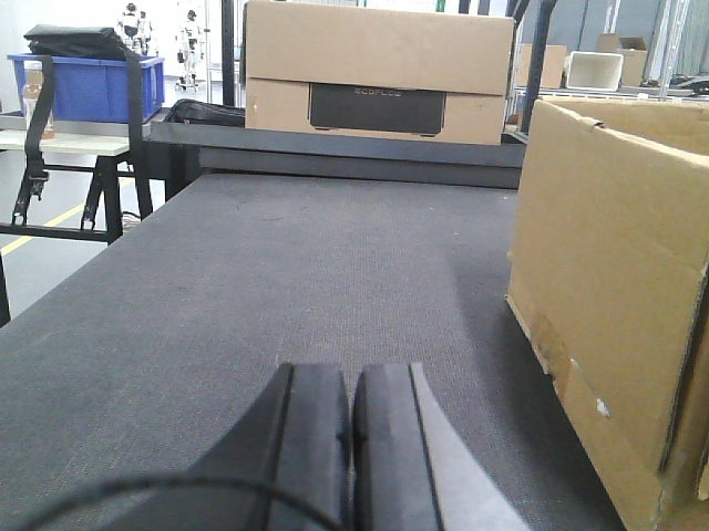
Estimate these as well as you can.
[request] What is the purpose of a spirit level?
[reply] A spirit level is used to check whether a surface is horizontal or vertical.
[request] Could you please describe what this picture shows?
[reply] The picture shows a dark work surface with the gripper's fingers at the lower edge, a cardboard box on the right, and more boxes and equipment in the background.
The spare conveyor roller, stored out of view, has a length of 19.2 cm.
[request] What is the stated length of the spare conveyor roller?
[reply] 19.2 cm
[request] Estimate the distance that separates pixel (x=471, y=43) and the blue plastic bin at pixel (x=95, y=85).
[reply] About 86.7 centimeters.
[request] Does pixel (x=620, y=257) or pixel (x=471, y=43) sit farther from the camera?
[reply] Pixel (x=471, y=43).
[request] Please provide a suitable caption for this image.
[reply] A gripper faces a dark tabletop surrounded by cardboard boxes in an indoor workspace.
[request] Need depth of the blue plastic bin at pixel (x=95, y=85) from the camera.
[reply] About 129.6 centimeters.
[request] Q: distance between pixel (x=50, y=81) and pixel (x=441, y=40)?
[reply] About 91.1 centimeters.
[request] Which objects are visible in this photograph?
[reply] Cardboard boxes, a blue bin, a bottle, a dark table, gripper fingers
